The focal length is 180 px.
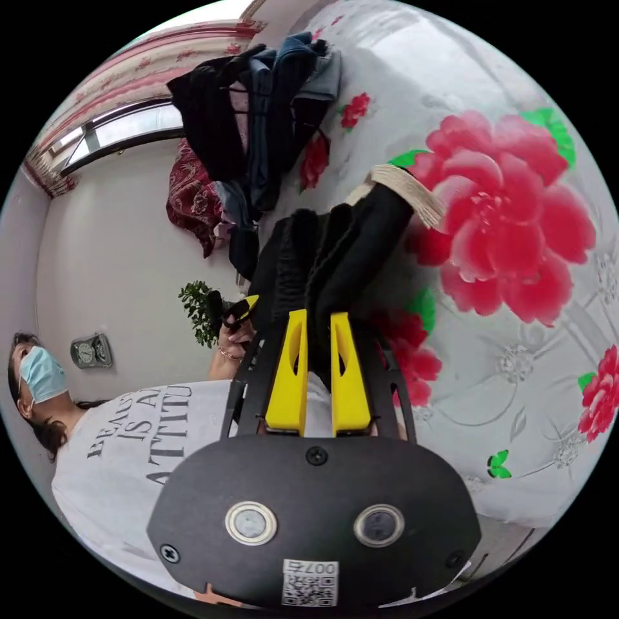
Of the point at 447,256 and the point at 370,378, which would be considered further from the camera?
the point at 447,256

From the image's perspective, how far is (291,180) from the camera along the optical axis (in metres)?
0.40

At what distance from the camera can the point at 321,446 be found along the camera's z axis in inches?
1.83

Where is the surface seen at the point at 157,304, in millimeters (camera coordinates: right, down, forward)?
(-1190, -94, 1105)

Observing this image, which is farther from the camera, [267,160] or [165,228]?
[165,228]

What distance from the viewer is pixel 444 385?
137 millimetres

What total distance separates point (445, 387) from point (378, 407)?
0.13 m

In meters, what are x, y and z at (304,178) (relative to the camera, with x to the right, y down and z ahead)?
(-0.013, -0.307, 0.338)

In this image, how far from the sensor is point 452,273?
124 millimetres

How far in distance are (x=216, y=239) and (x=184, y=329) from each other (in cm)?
72.6

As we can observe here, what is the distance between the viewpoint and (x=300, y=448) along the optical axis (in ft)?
0.15

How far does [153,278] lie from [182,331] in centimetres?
48.2

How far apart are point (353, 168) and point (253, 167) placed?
0.910 ft

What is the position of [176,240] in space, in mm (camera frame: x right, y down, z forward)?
(-1053, -598, 1125)

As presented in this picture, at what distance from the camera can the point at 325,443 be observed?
47 millimetres

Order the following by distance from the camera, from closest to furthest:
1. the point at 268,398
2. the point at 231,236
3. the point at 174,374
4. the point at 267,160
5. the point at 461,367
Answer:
the point at 268,398 < the point at 461,367 < the point at 267,160 < the point at 231,236 < the point at 174,374

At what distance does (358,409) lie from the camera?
6.2 cm

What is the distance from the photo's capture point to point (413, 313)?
0.17 metres

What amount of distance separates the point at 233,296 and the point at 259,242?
705 millimetres

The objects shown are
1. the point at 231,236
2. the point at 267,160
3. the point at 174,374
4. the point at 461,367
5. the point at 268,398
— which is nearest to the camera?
the point at 268,398

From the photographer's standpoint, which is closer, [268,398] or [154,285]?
[268,398]

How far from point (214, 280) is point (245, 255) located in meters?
0.64

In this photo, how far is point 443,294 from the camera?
134mm
